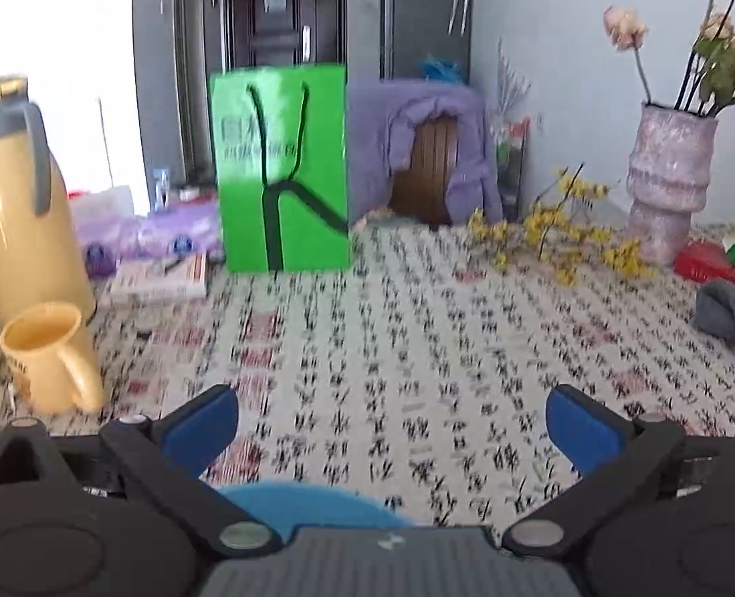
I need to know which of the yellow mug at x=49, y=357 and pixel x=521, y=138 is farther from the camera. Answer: pixel x=521, y=138
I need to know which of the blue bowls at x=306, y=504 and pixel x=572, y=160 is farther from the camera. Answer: pixel x=572, y=160
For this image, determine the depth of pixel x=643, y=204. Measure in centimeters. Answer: 64.1 centimeters
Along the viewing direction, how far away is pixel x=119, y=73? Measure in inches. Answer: 88.8 inches
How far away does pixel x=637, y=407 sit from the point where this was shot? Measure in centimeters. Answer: 40.3 centimeters
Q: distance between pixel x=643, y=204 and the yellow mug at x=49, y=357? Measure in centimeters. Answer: 75.5 centimeters
